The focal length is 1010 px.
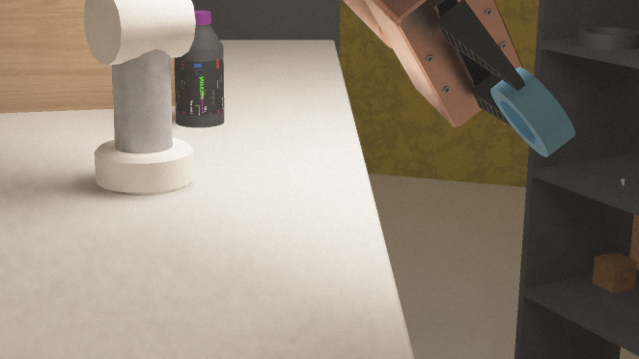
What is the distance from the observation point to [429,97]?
26.11 inches

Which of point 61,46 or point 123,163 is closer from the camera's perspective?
point 123,163

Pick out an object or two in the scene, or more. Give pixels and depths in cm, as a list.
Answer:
- bottle (200,78): 114.0 cm

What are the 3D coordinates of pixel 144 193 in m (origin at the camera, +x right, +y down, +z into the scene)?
(-0.157, 0.013, 0.898)

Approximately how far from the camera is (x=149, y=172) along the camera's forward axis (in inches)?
35.14

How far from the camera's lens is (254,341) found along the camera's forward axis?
0.62m

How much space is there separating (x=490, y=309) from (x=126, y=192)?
2110 millimetres

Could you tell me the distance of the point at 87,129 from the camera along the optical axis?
1.14m

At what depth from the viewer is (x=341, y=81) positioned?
4.719 feet

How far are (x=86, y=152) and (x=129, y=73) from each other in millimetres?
186

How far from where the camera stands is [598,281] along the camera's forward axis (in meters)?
1.83

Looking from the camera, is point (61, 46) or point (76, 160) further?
point (61, 46)

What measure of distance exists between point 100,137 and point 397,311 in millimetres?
547

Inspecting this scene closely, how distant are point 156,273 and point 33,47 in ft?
1.91

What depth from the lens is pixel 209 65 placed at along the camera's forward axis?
114.0cm

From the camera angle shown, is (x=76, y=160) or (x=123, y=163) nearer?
(x=123, y=163)

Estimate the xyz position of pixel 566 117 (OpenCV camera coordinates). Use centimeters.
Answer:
(13.4, -3.4, 55.4)

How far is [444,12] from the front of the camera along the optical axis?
0.58 m
